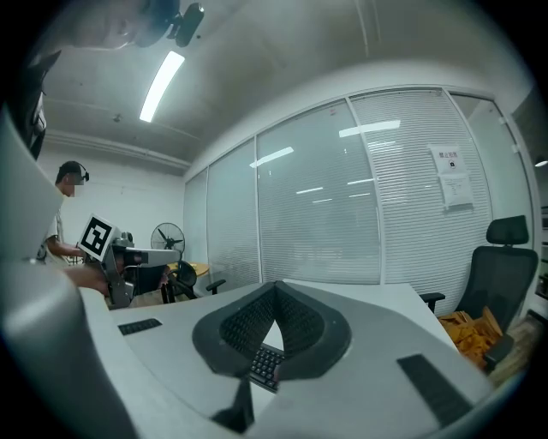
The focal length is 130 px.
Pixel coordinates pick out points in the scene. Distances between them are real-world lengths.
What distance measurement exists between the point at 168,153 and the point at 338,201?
3413 mm

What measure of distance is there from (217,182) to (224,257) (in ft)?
3.38

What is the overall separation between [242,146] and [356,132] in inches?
49.57

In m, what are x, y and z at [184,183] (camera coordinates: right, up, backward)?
(-1.951, 0.768, -2.397)

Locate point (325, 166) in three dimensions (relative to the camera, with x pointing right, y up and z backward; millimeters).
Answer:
(400, 411, -943)

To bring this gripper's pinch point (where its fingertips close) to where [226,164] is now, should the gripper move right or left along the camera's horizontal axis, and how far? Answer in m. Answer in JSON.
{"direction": "left", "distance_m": 0.654}

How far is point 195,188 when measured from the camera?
6.816 ft

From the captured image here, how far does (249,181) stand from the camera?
1367 mm

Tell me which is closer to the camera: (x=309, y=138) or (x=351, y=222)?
(x=351, y=222)

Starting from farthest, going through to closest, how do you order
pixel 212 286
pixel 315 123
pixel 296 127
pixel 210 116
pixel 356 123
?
pixel 210 116, pixel 212 286, pixel 296 127, pixel 315 123, pixel 356 123

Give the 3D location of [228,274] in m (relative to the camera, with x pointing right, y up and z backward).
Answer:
(-0.597, -0.711, -1.512)

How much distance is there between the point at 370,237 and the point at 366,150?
634mm

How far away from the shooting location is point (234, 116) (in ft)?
5.23

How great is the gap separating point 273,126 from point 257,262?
145.8cm

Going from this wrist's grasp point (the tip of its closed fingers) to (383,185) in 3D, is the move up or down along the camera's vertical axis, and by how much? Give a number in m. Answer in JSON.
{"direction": "up", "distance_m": 0.279}

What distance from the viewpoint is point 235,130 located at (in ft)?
5.11

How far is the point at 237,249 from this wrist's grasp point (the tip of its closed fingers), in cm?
141.2

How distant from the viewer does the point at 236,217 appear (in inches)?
56.84

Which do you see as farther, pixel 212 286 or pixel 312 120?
pixel 212 286

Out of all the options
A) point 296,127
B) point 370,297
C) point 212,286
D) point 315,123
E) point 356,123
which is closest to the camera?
point 370,297

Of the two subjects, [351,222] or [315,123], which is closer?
[351,222]

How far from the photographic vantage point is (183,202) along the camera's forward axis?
2380 millimetres

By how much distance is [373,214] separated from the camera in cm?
75.3

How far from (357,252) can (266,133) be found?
56.74 inches

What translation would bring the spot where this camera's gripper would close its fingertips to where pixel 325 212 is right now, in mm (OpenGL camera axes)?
(389, 102, -832)

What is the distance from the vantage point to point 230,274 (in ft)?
4.88

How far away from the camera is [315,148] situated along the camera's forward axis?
990mm
